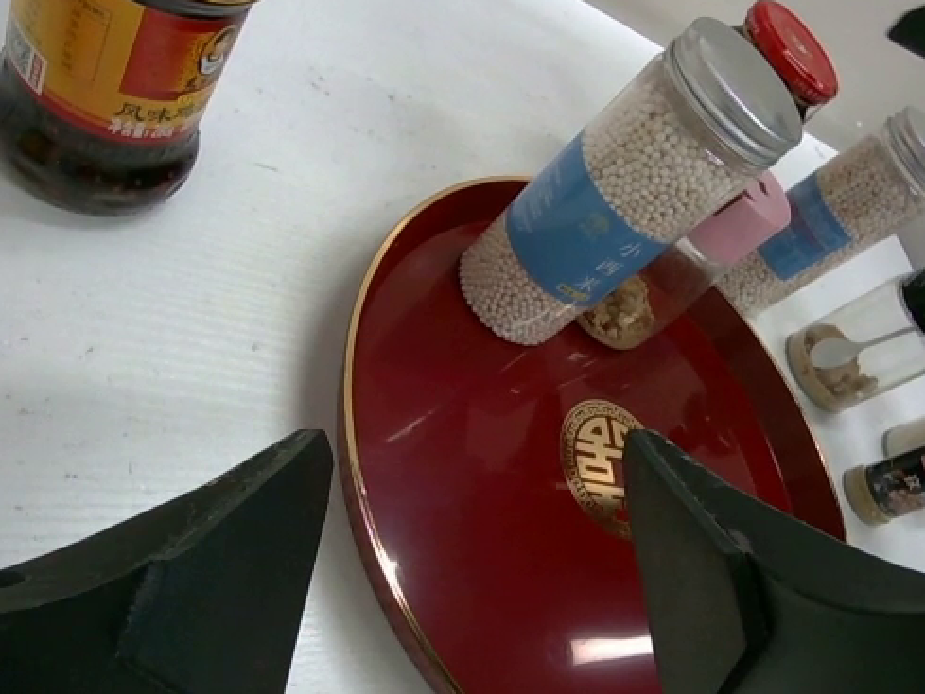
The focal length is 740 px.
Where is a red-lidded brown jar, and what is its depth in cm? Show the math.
Position in the image: (772, 27)
Edges: (755, 2), (825, 100)
Size in the image = √((825 − 755)² + (100 − 2)²) = 120 px
Physical size ≈ 6.3 cm
Depth = focal length × physical size ÷ size in the image = 740 × 6.3 ÷ 120 = 38.9 cm
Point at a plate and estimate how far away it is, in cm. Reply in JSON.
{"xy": [483, 443], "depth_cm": 31.2}
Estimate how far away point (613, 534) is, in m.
0.332
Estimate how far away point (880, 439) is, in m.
0.543
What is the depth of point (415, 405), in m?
0.300
